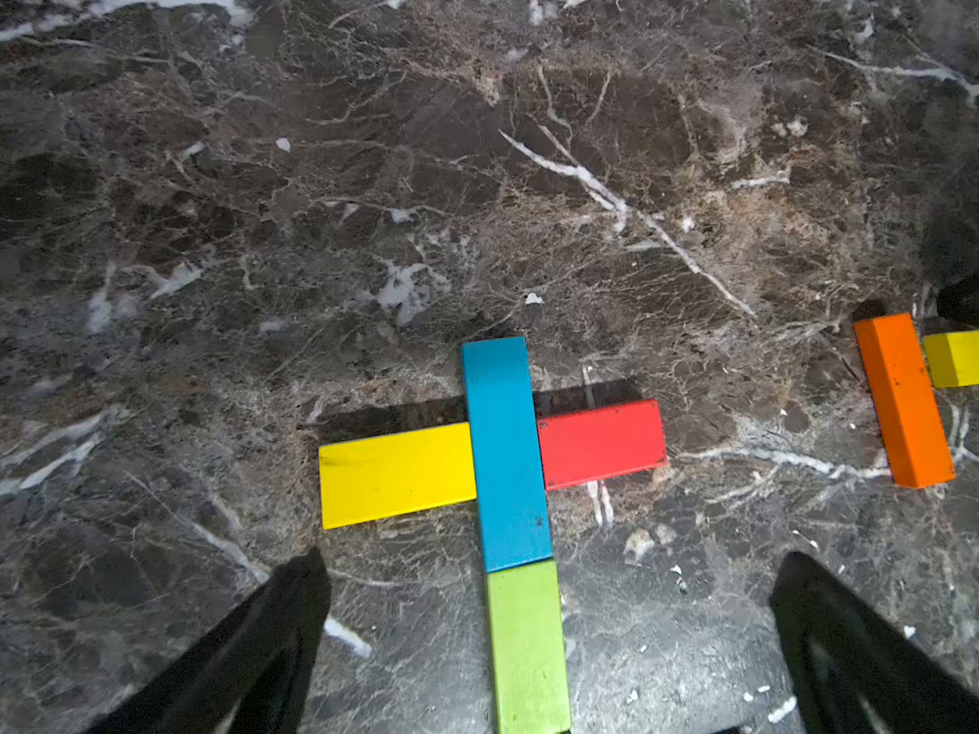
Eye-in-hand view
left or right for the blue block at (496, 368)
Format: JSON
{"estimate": "left"}
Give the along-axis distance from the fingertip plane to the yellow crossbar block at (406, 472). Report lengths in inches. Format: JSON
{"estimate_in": 3.0}
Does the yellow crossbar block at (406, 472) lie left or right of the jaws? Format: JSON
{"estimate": "left"}
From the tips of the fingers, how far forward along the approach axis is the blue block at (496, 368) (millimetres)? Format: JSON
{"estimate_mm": 109}
